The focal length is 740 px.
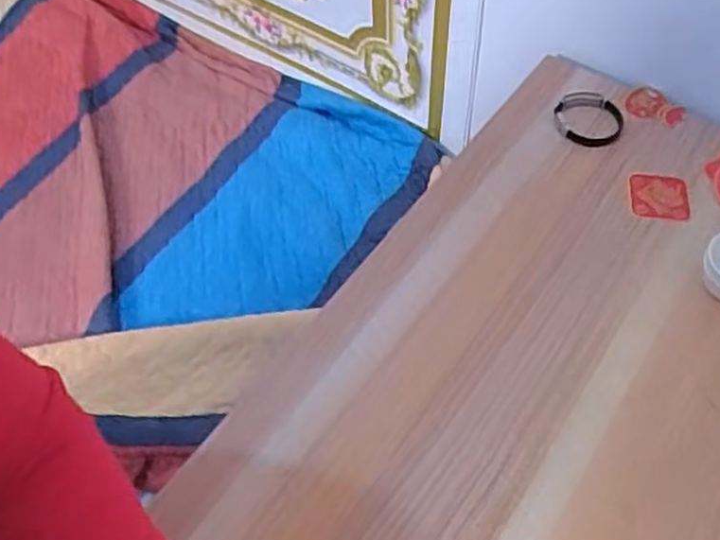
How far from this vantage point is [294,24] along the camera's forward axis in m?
1.12

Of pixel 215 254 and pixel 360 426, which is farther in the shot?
pixel 215 254

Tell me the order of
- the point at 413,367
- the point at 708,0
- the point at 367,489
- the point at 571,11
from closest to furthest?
the point at 367,489
the point at 413,367
the point at 708,0
the point at 571,11

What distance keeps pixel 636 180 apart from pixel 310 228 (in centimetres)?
48.8

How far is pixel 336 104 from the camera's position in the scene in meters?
1.16

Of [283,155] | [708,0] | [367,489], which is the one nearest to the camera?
[367,489]

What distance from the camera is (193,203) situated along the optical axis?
1091 mm

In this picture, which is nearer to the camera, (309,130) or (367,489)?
(367,489)

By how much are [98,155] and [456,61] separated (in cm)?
57.0

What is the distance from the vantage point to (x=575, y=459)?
53.9 cm

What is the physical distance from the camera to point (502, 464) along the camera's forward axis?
1.764 ft

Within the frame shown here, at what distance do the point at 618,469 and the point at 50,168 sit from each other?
949 mm

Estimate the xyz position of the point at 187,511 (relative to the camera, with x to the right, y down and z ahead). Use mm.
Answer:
(-117, 165, 525)

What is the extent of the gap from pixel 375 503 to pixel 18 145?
927 millimetres

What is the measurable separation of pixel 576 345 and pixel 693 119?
328 millimetres

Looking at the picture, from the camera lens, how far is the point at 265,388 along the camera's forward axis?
58.8 centimetres

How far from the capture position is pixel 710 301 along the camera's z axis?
61.3 cm

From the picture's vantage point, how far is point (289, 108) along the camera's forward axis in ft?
3.91

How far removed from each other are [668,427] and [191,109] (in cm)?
90.0

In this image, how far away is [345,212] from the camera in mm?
1057

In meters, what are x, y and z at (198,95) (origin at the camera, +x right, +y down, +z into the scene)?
(-0.259, -0.281, 1.226)

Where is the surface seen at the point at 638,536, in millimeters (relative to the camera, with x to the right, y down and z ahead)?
(192, 185, 501)

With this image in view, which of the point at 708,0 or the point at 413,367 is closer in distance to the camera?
the point at 413,367
